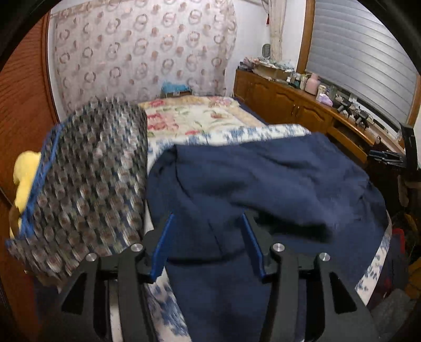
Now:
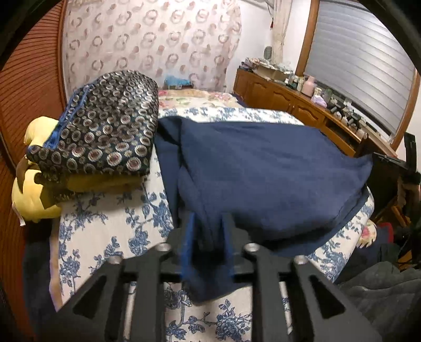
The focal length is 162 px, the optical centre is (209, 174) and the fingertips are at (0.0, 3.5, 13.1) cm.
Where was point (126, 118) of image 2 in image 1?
[103, 188]
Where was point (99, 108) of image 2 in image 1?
[72, 166]
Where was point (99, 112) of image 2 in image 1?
[72, 175]
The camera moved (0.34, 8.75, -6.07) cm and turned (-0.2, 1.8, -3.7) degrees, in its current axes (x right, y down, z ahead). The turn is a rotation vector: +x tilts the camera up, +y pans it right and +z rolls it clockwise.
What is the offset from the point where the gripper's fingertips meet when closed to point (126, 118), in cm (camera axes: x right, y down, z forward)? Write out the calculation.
Match in image 1: (103, 188)
Lens distortion: too large to triangulate
Estimated depth ≈ 20.4 cm
Right of the camera ≈ -12.0 cm
Down from the camera ≈ -8.2 cm
From the fingertips = (right, down, depth) − fingertips = (-12.0, -8.2, 20.4) − (0.0, 3.5, 13.1) = (-12.0, -11.7, 7.3) cm
Between the fingers? no
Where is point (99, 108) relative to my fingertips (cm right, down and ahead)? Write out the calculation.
Match in image 1: (72, 166)
Lens distortion: too large to triangulate
Estimated depth ≈ 20.8 cm
Right of the camera ≈ -18.2 cm
Down from the camera ≈ -11.0 cm
From the fingertips = (right, down, depth) − fingertips = (-18.2, -11.0, 20.8) − (0.0, 3.5, 13.1) = (-18.2, -14.5, 7.7) cm
Between the fingers? no
